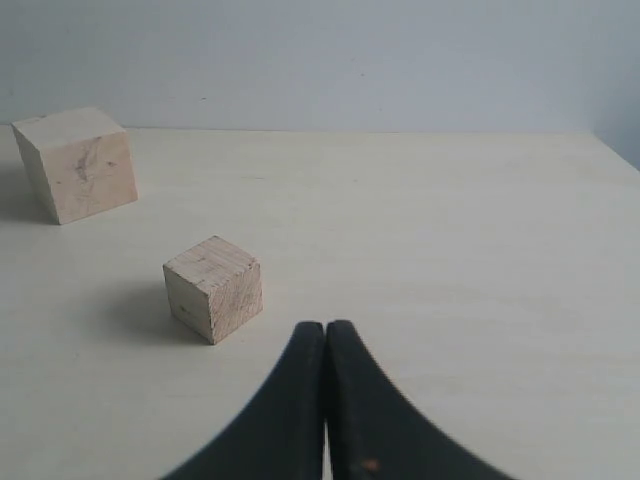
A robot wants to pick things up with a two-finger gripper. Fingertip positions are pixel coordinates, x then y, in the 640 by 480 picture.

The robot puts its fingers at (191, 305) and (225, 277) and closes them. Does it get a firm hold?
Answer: No

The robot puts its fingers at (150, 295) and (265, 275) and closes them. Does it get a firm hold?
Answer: Yes

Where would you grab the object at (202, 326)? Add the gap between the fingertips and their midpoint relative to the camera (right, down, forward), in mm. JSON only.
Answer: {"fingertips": [[160, 286], [268, 306]], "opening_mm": 86, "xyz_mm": [-79, 58, 369]}

